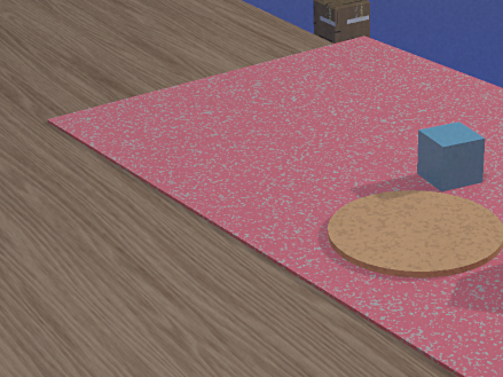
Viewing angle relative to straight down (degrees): 65°
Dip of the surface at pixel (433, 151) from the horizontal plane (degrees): 90°
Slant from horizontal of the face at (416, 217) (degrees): 0°
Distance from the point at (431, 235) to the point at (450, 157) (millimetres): 75 mm
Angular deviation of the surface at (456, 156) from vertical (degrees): 0°
